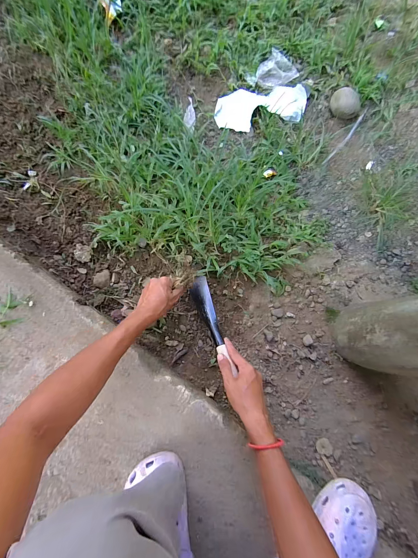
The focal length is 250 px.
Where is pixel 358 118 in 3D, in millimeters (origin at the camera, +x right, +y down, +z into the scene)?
(449, -481, 750)

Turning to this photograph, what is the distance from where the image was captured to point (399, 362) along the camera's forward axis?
450mm

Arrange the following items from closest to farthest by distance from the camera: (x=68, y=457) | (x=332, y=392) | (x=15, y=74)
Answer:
(x=68, y=457)
(x=332, y=392)
(x=15, y=74)

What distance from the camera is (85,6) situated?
67.1 cm

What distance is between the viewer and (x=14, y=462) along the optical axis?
0.211 meters

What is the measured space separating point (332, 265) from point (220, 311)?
0.317 meters

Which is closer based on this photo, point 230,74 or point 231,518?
point 231,518

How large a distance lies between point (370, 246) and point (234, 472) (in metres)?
0.644

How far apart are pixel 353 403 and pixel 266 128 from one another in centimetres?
74.4

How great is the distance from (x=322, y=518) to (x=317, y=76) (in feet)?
3.550

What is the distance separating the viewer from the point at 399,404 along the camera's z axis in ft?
2.001

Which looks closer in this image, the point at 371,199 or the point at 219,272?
the point at 219,272

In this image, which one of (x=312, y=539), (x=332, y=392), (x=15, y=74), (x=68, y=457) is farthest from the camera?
(x=15, y=74)

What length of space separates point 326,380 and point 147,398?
16.05 inches

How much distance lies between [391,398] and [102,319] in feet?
2.250

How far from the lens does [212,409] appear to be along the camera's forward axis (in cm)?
49.4

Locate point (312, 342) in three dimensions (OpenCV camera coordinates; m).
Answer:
(0.245, 0.149, 0.606)

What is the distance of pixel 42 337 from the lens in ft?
1.605

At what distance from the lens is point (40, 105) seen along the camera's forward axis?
66.0 centimetres

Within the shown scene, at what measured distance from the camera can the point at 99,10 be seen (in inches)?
27.15

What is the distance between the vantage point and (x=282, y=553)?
322mm

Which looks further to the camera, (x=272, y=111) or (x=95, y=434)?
(x=272, y=111)

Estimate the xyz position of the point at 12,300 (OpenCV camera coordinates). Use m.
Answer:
(-0.389, 0.043, 0.495)
